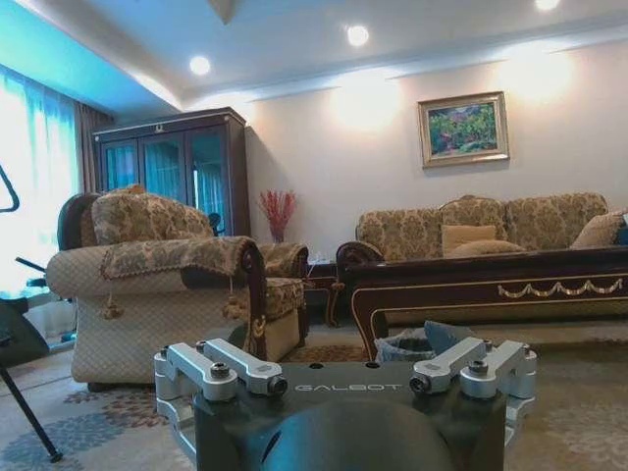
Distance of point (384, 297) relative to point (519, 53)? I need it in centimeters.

About 322.1cm, straight-line.

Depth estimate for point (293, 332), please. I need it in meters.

The depth is 2.274m.

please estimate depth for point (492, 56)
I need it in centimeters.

It's roughly 365.0cm from the lens.

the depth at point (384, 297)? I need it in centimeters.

Looks like 167.6cm.

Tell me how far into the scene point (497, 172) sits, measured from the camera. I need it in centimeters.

It's roughly 360.7cm from the lens.

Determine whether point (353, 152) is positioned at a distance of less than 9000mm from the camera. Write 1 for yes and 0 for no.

1

